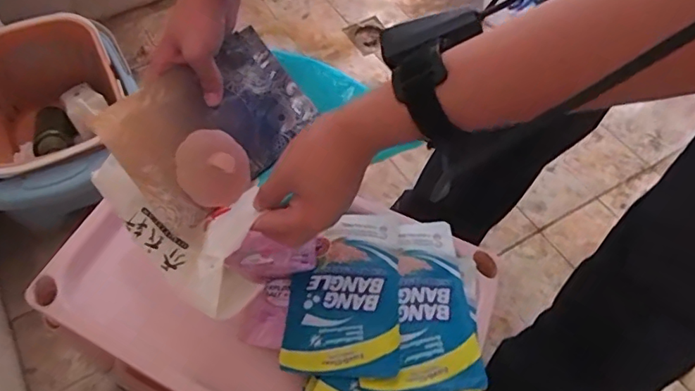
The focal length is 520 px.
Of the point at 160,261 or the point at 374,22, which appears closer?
the point at 160,261

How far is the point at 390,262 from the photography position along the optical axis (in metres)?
0.574

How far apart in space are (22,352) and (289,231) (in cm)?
63.2

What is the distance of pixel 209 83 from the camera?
0.469 m

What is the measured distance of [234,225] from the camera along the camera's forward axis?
1.461ft

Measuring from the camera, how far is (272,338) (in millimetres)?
537

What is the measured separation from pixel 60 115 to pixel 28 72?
4.76 inches

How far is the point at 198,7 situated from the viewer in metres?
0.428

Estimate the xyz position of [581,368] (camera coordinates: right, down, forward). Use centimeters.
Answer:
(27.0, 20.1, 65.4)

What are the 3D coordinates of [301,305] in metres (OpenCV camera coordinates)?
(-0.049, 0.114, 0.543)

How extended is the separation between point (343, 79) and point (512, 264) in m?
0.577

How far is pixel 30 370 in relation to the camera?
76.7cm

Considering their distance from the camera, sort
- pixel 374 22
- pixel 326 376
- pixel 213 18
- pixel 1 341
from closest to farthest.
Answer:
pixel 213 18
pixel 326 376
pixel 1 341
pixel 374 22

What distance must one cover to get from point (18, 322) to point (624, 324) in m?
0.851

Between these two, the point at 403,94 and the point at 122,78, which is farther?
the point at 122,78

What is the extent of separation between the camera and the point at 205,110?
0.480m

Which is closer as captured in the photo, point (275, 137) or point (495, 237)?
point (275, 137)

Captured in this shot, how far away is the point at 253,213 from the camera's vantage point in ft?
1.460

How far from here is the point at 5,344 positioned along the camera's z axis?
0.769 meters

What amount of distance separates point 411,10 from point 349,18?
0.544ft

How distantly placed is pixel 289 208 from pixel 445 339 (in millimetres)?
222

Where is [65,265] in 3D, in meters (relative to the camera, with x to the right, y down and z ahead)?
(-0.298, 0.075, 0.519)

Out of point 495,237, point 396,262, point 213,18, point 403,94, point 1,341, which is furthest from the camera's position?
point 495,237
